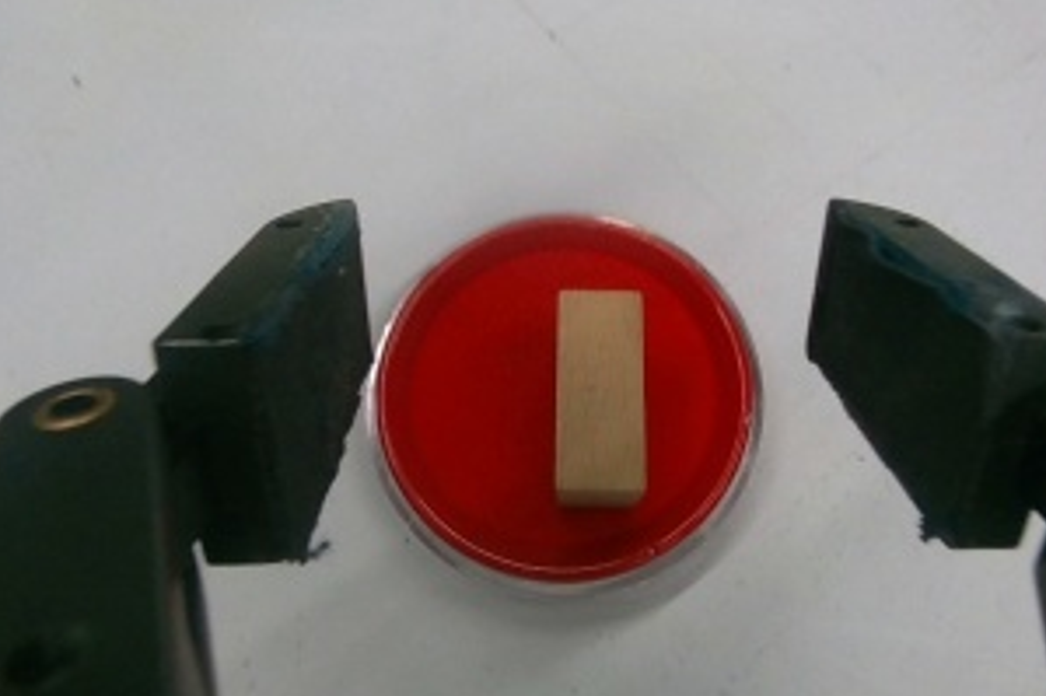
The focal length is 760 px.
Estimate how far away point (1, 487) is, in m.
0.06
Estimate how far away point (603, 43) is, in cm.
20.2
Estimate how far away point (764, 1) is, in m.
0.20
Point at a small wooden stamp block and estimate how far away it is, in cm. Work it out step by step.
Location: (599, 396)
Opposite edges: (557, 398), (641, 398)
Size in the image = 641 - 557 = 84 px
Real size ≈ 1.4 cm
Distance from the camera = focal length * real size / size in the image = 760 * 1.4 / 84 = 12.7 cm
